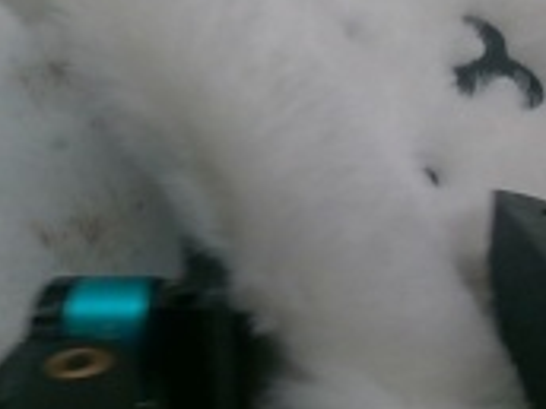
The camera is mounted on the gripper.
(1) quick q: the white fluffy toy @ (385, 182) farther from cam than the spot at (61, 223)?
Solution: No
